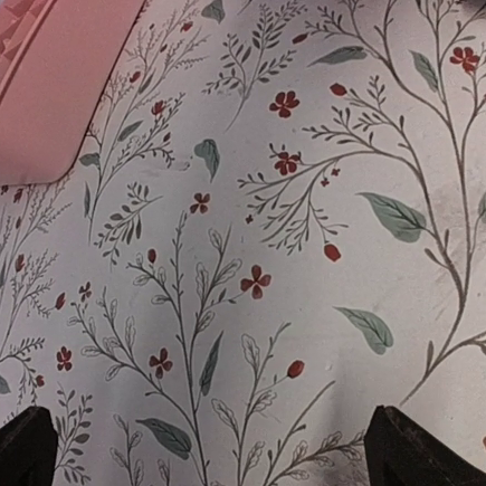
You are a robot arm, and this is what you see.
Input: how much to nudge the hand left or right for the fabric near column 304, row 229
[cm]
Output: About 4.0 centimeters to the right, I think.
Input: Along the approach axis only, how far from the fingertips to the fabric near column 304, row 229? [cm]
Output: About 8.5 centimeters, forward only.
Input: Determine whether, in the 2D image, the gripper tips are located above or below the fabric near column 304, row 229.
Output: The gripper tips appear below the fabric near column 304, row 229 in the 2D image.
